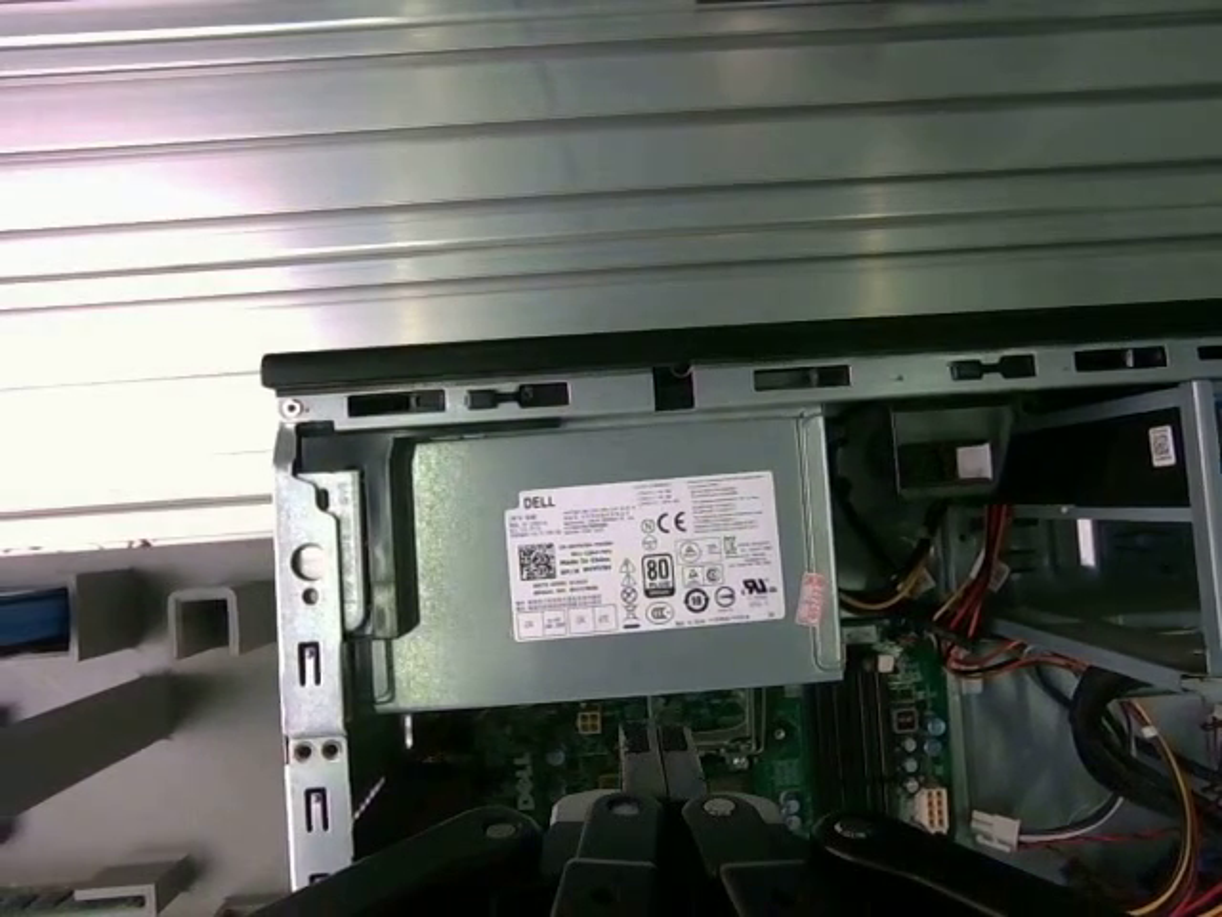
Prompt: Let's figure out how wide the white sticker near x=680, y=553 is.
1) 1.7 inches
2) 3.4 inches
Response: 1)

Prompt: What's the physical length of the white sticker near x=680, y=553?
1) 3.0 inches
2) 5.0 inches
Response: 1)

